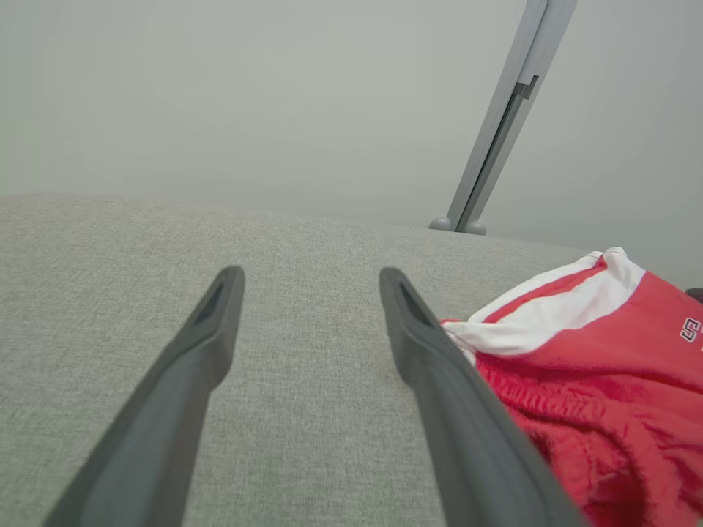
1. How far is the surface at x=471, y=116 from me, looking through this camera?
~0.595 metres
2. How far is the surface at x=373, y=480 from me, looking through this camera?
~0.165 metres
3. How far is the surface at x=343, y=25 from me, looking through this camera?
~0.507 metres
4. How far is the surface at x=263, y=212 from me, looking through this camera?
~0.372 metres
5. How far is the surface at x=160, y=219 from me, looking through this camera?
~0.322 metres
